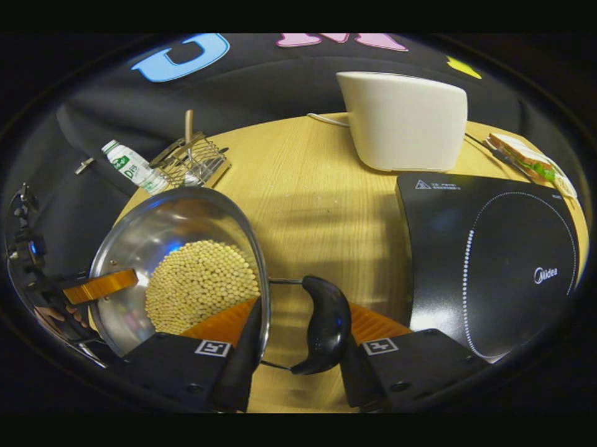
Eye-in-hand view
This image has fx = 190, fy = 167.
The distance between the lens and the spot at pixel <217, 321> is 0.094 m.
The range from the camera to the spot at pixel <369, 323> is 0.091 m.
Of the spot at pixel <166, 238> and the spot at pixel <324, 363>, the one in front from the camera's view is the spot at pixel <324, 363>.
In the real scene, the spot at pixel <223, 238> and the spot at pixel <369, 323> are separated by 0.170 m, point to point.
